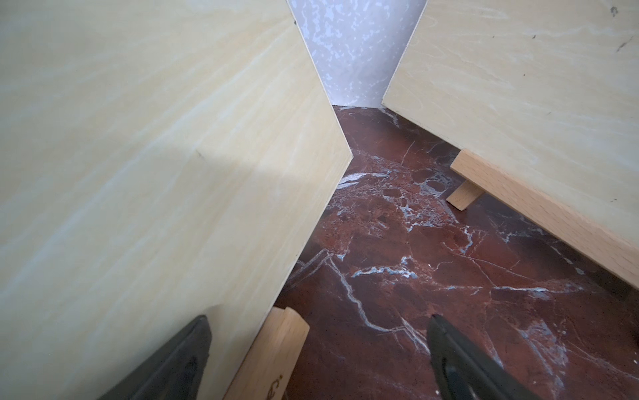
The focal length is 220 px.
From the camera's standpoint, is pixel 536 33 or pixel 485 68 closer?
pixel 536 33

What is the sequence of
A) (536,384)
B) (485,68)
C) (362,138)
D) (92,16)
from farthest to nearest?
(362,138), (485,68), (536,384), (92,16)

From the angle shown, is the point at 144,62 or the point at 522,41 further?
the point at 522,41

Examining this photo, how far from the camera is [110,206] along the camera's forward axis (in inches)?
2.72

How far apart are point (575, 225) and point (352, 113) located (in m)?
0.293

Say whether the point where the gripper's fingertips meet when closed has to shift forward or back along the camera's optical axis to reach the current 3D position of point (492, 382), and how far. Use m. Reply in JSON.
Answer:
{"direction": "back", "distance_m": 0.034}

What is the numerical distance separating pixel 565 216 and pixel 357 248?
0.151 meters

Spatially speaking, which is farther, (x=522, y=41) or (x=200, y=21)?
(x=522, y=41)

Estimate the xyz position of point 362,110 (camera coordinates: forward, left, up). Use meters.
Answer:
(0.379, -0.076, 0.139)

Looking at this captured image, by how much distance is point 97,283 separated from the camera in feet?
0.224

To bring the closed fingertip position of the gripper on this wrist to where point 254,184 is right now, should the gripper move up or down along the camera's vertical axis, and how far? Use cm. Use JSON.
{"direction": "up", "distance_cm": 5.7}

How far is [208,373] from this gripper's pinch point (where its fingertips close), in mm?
60

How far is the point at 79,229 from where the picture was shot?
6.4 centimetres

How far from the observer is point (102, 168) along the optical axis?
0.218 feet

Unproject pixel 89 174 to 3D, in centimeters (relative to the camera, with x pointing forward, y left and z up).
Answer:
(6.4, 6.6, 0.6)

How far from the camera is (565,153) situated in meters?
0.168

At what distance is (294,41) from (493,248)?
0.763 ft

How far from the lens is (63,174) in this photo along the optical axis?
2.36 inches

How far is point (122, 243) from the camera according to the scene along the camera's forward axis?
0.073 metres

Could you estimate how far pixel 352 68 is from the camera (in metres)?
0.386

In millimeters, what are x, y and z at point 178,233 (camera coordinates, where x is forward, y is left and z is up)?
(88, 55, -13)

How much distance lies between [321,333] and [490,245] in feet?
0.572

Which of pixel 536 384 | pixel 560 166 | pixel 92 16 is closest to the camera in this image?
pixel 92 16

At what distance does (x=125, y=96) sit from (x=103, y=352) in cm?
7.6

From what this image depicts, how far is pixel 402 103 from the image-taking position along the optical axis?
0.264m

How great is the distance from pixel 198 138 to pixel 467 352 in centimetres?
11.9

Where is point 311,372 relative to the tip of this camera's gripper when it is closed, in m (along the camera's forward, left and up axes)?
(0.053, 0.004, -0.057)
